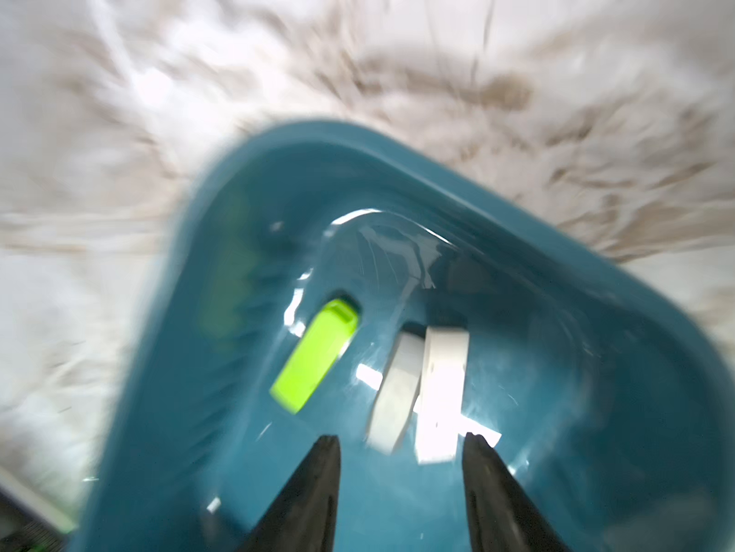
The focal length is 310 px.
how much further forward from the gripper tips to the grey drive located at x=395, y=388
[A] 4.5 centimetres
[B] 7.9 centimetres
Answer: [A]
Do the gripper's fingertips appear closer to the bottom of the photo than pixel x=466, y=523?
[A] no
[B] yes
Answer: [A]
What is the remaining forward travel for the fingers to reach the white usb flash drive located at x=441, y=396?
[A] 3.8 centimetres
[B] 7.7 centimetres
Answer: [A]
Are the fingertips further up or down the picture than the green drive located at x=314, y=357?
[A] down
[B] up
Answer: [A]
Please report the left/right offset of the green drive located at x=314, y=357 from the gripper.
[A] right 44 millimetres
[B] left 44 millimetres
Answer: [B]
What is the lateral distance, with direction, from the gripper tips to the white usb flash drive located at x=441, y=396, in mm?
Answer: right 16 millimetres
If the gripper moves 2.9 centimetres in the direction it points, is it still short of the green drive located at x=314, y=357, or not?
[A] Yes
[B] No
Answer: [A]
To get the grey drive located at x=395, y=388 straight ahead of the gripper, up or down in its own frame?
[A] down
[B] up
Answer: [A]
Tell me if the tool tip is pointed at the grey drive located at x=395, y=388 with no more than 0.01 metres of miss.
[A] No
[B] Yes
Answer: [A]
